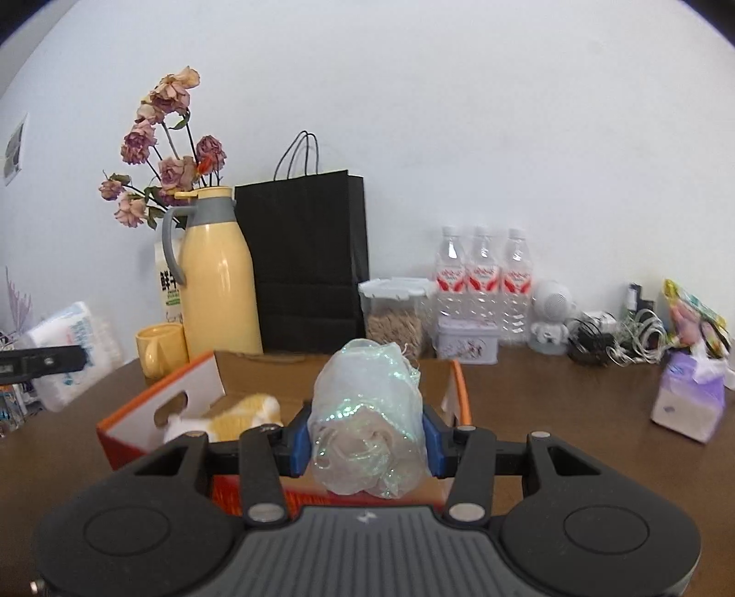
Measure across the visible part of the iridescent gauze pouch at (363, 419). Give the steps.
Physical span: about 4.1 cm
Edge pixels: (308, 423), (422, 415)
Span in the image = sqrt((422 - 308)^2 + (423 - 415)^2) = 114 px
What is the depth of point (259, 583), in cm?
3.8
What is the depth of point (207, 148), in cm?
50.7
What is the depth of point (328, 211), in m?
0.57
